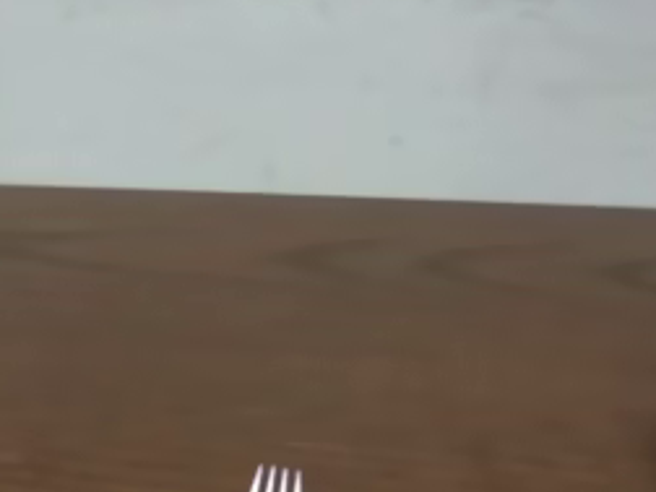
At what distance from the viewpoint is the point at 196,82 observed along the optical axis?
1.912ft

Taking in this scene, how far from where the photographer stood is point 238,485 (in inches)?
13.69

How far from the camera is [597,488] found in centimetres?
35.7

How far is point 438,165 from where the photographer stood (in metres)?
0.605

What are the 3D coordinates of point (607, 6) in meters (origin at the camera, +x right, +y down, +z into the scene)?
(0.172, -0.148, 0.555)

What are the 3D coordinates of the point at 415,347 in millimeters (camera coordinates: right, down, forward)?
(45, 54, 449)

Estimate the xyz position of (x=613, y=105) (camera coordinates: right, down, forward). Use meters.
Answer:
(0.187, -0.091, 0.584)

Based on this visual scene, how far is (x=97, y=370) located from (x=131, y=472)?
0.268 feet

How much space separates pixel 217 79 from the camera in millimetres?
582

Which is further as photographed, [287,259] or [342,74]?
[342,74]

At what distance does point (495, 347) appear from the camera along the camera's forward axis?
0.452 meters

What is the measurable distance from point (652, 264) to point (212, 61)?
1.025 ft

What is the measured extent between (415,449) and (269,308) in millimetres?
139

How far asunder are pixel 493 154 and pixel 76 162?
0.297 m

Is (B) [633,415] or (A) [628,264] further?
(A) [628,264]

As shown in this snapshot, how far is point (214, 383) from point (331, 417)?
6.3cm

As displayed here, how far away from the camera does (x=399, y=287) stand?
504 millimetres

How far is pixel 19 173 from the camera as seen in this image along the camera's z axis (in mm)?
621

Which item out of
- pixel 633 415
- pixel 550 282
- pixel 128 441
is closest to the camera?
pixel 128 441

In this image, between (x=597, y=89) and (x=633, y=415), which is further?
(x=597, y=89)

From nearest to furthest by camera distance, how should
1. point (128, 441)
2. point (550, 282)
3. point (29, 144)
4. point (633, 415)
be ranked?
point (128, 441) < point (633, 415) < point (550, 282) < point (29, 144)

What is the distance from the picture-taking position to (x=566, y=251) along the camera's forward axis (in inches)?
21.97

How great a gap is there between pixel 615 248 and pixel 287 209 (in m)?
0.219
